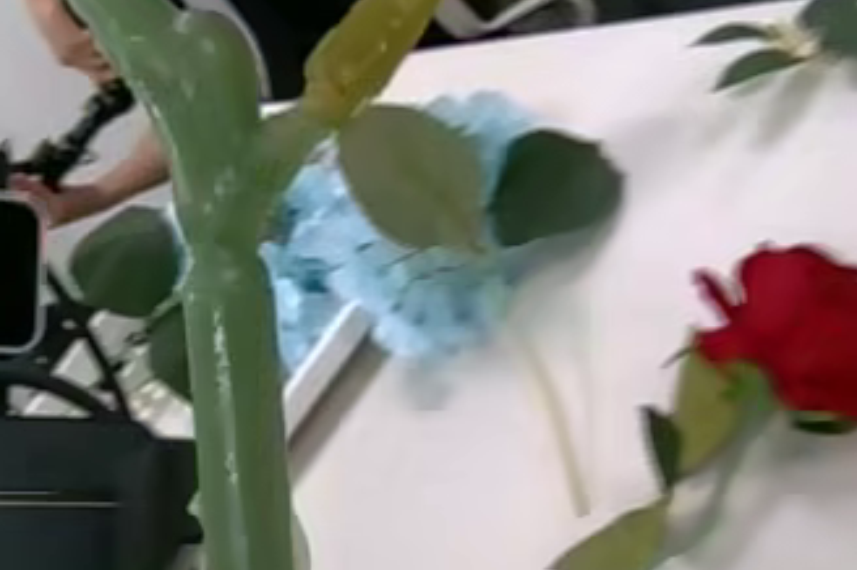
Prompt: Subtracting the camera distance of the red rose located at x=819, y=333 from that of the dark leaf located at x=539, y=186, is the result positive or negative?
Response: positive

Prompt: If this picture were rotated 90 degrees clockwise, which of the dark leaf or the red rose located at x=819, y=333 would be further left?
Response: the red rose

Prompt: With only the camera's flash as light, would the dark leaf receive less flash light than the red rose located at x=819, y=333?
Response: yes

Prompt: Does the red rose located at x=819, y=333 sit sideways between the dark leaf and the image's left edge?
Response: no

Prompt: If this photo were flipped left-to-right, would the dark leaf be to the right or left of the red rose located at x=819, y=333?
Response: right

